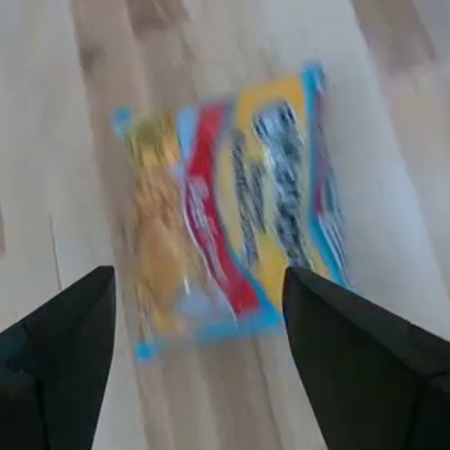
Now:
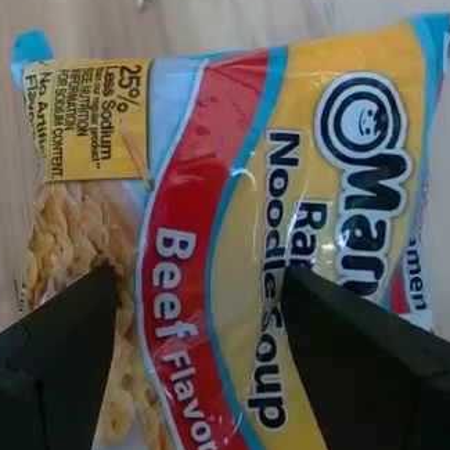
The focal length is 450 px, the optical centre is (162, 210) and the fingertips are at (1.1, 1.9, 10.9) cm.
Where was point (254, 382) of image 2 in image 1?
[244, 247]
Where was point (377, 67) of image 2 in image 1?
[281, 96]
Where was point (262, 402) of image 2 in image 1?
[248, 254]
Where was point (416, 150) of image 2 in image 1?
[304, 129]
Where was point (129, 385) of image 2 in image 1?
[189, 254]
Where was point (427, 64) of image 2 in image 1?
[306, 92]
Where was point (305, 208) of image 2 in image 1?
[254, 166]
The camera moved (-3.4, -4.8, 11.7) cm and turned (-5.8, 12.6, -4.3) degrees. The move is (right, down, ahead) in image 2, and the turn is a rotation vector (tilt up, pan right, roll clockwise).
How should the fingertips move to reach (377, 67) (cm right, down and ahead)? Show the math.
In image 1: (281, 96)
Lens distortion: small
With the camera's turn undone = (281, 96) rotated by (5.8, -12.6, 4.3) degrees = (191, 57)
Parallax in x = 191 - 377 = -186 px
Pixels from centre = 191 - 162 = 29 px
Depth = (focal length · move right - pixels from centre · move ahead) / parallax = (450 · (-3.4) - 29 · 11.7) / (-186) = (-1530 - 339.3) / (-186) = -1869.3 / (-186) = 10.0 cm
Right of the camera = (x - centre x) · depth / focal length = (377 - 162) · 10.0 / 450 = 4.8 cm
Down from the camera = (y - centre y) · depth / focal length = (67 - 210) · 10.0 / 450 = -3.2 cm
Offset = (right, down, depth) - fingertips = (4.8, -3.2, 10.0) - (1.1, 1.9, 10.9) = (3.7, -5.1, -0.9) cm
Between the fingers? no
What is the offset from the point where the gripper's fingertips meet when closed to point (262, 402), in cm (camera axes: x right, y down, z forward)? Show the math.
In image 1: (248, 254)
Lens distortion: small
With the camera's turn undone = (248, 254) rotated by (5.8, -12.6, 4.3) degrees = (146, 210)
Parallax in y = 210 - 402 = -192 px
Pixels from centre = 210 - 210 = 0 px
Depth = (focal length · move down - pixels from centre · move ahead) / parallax = (450 · (-4.8) - 0 · 11.7) / (-192) = (-2160 - 0) / (-192) = -2160 / (-192) = 11.2 cm
Right of the camera = (x - centre x) · depth / focal length = (262 - 162) · 11.2 / 450 = 2.5 cm
Down from the camera = (y - centre y) · depth / focal length = (402 - 210) · 11.2 / 450 = 4.8 cm
Offset = (right, down, depth) - fingertips = (2.5, 4.8, 11.2) - (1.1, 1.9, 10.9) = (1.4, 2.9, 0.3) cm
Between the fingers? no
